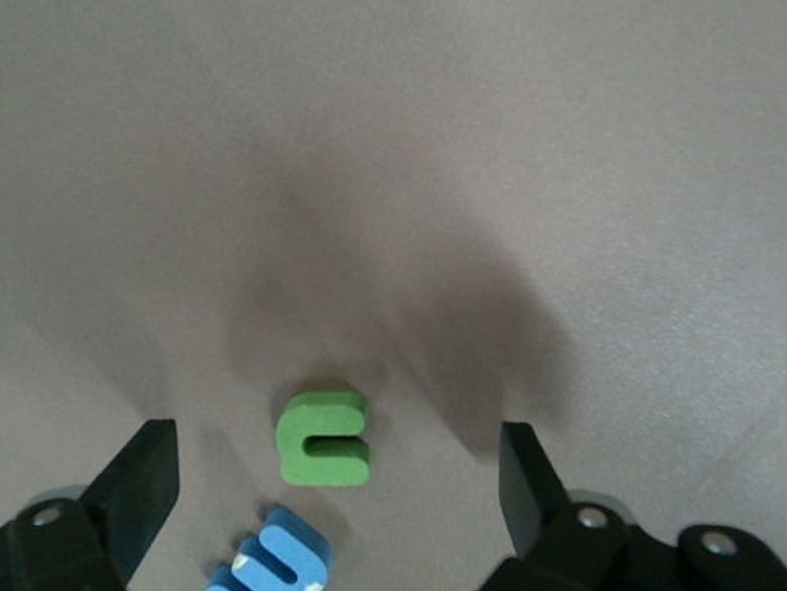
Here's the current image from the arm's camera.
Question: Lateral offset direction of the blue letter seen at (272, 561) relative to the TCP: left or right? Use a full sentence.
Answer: Relative to the end effector, the blue letter seen at (272, 561) falls on the left.

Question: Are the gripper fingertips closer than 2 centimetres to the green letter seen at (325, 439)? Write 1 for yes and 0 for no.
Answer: 1

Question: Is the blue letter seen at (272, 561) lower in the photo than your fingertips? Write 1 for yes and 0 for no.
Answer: 1.

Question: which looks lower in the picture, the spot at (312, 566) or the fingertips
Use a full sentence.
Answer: The spot at (312, 566) is lower in the picture.

